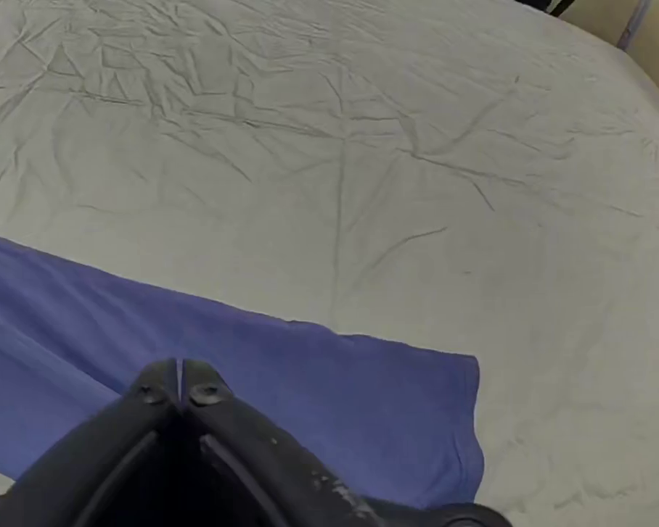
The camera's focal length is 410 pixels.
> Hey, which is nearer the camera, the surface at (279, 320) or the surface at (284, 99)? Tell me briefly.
That's the surface at (279, 320).
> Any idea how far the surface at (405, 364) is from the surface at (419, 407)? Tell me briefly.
That's roughly 3.3cm.
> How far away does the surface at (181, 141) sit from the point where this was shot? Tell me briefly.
Roughly 36.1cm.
